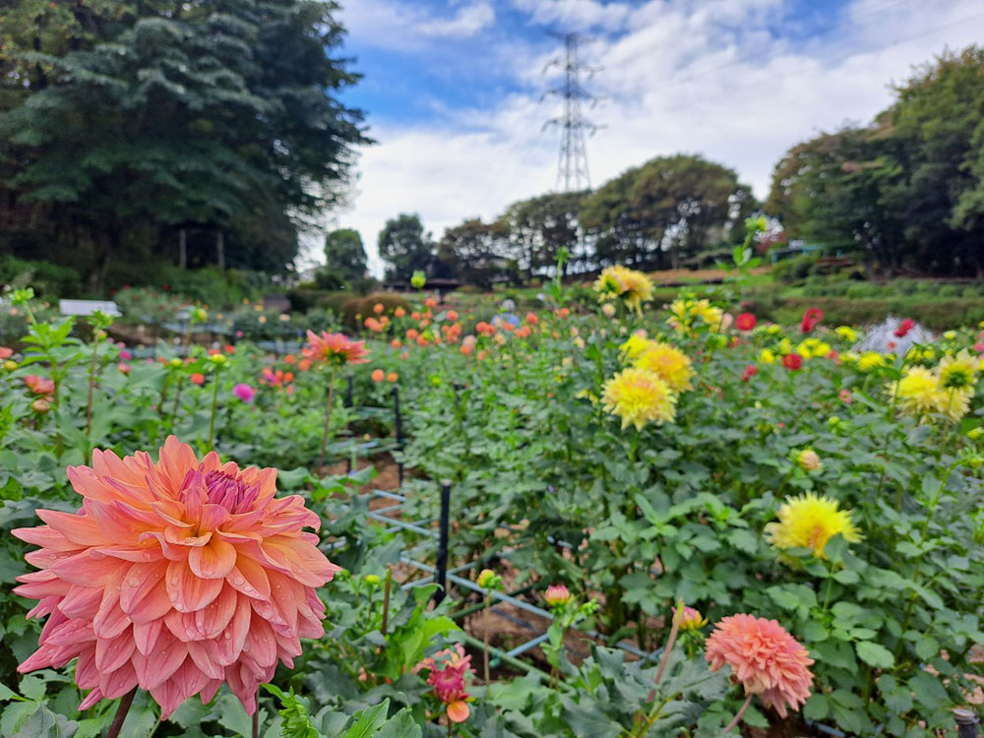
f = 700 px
Depth check: is point (568, 524) in front of point (868, 581) from the camera's point of view? Return a boolean.
False

Does point (109, 469) or the black metal post at pixel (443, 543) sit farther from the camera?
The black metal post at pixel (443, 543)

how far apart point (109, 469) and the black metal post at pixel (443, 543)
(in mm) No need to be exact. Say it as you would aloud.
Nine hundred three millimetres

